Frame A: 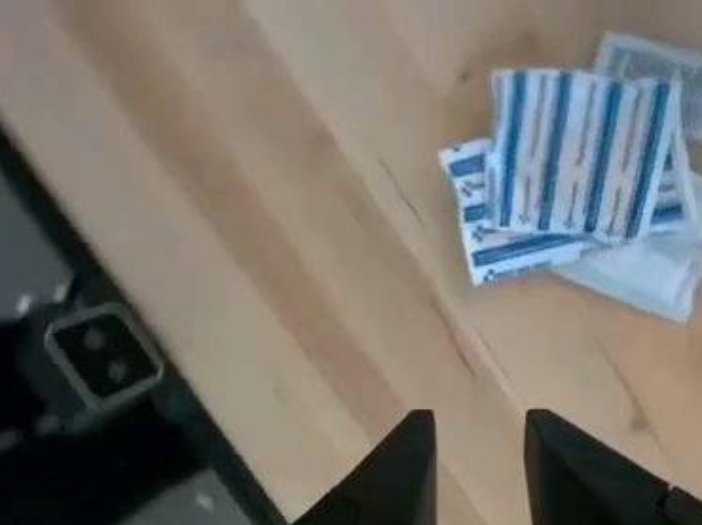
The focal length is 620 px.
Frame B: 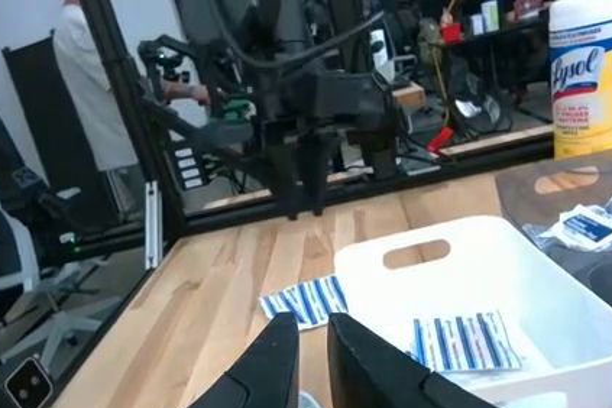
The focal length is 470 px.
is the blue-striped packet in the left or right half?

Right

